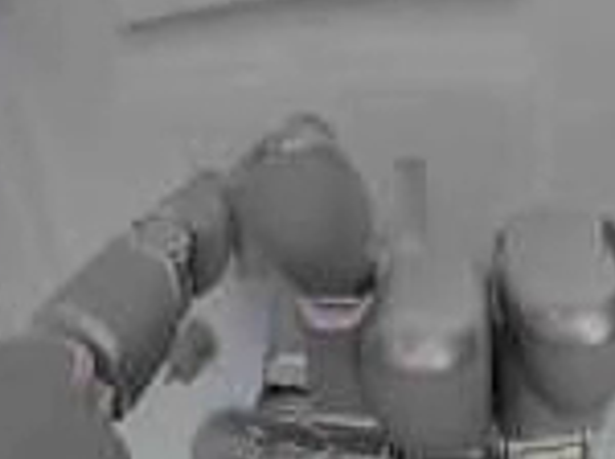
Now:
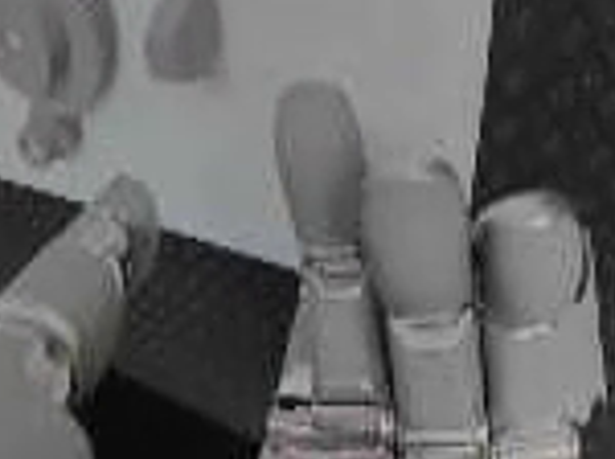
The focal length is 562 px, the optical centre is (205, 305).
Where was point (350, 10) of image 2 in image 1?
out of view
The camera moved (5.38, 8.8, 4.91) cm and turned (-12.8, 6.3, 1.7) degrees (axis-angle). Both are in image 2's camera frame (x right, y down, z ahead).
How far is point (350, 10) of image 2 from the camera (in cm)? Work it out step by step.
Same point in image 1: out of view, so can't triangulate
Depth by eye ≈ 12.8 cm
